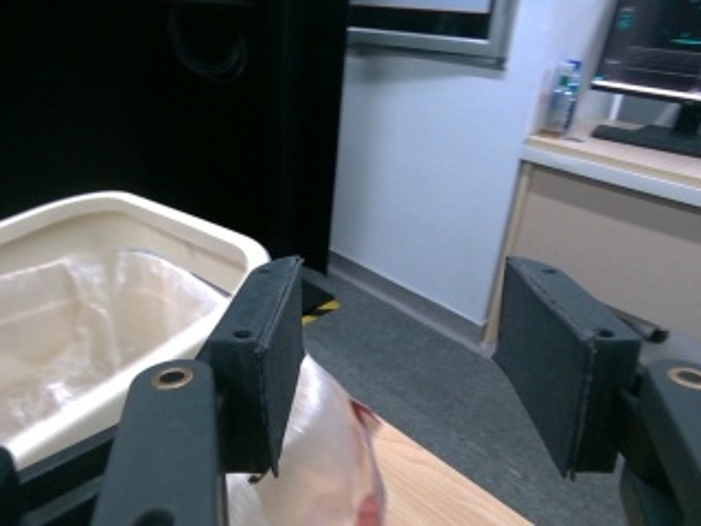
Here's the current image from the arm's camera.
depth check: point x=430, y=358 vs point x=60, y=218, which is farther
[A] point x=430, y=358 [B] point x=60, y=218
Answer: [A]
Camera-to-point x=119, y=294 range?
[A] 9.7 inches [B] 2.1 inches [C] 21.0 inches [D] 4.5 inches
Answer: [A]
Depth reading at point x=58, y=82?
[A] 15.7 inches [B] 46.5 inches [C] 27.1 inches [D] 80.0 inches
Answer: [B]
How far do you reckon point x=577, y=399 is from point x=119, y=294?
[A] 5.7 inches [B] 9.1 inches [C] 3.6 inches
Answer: [B]
